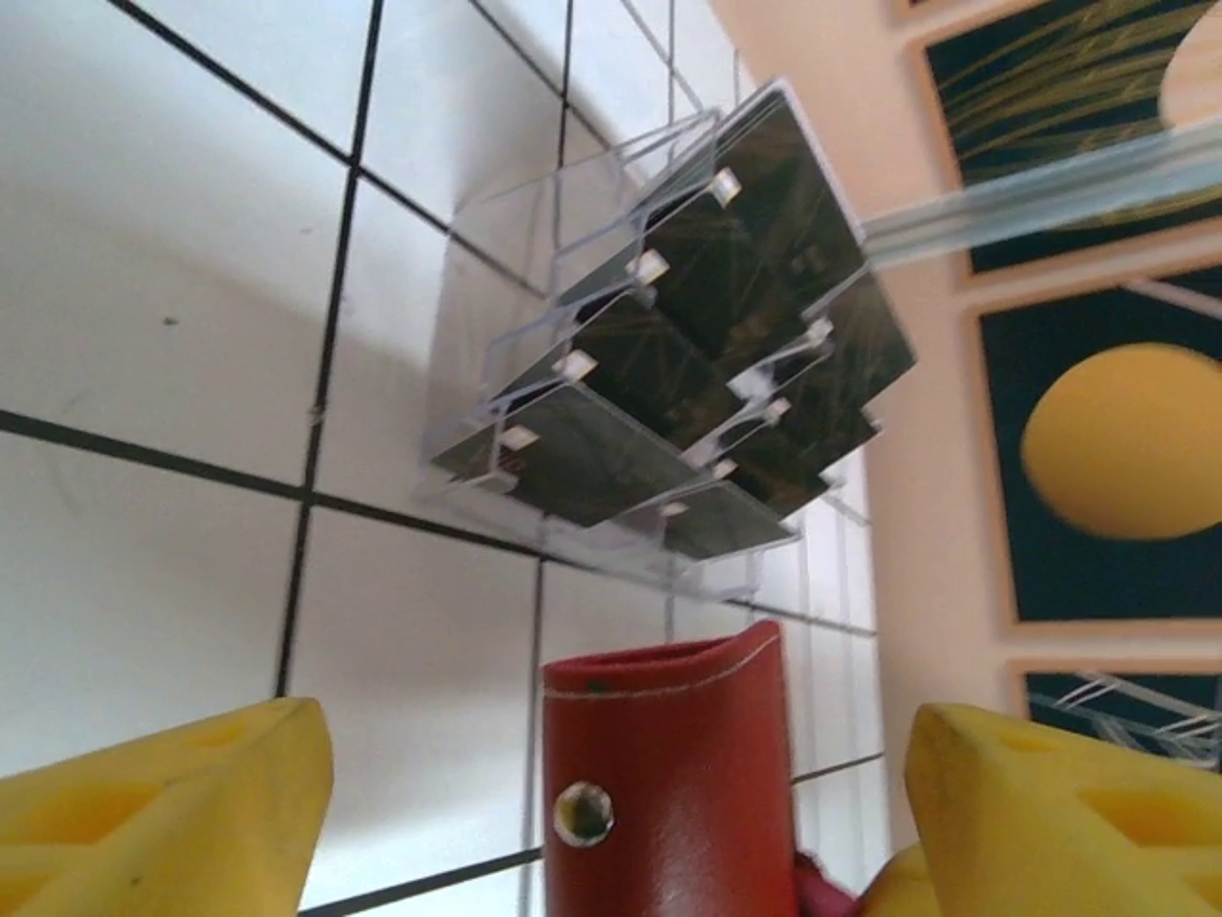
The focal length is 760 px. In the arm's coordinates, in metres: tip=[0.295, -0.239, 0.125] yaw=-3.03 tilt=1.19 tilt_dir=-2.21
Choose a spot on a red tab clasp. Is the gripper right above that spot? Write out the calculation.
Red tab clasp: pixel (669, 747)
Spot straight below the gripper: (118, 714)
Offset right in the image ~ 0.019 m
Offset up in the image ~ -0.003 m
Image right, in the arm's axes = (cos(yaw), sin(yaw)) = (cos(-3.03), sin(-3.03)) = (-0.994, -0.111)
Image up, in the arm's axes = (-sin(yaw), cos(yaw)) = (0.111, -0.994)
Move = offset right * image right + offset up * image up = 0.019 * (-0.994, -0.111) + (-0.003) * (0.111, -0.994) = (-0.019, 0.001) m
Goal = tip + move = (0.295, -0.239) + (-0.019, 0.001) = (0.276, -0.238) m
Distance to move = sqrt((-0.019)**2 + 0.001**2) = 0.019 m
Lined up (within 0.02 m)? 0.019 < 0.02, so yes
